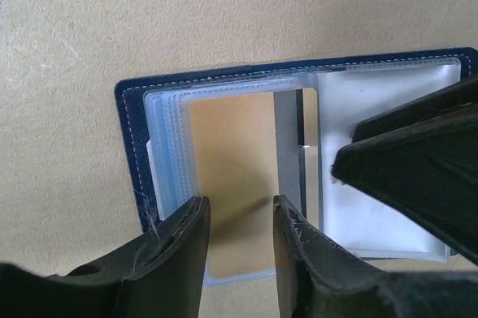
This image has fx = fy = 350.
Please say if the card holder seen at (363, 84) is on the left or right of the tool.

Right, as far as I can tell.

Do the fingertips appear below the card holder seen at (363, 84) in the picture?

Yes.

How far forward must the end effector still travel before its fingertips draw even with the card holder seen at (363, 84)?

Roughly 47 mm.

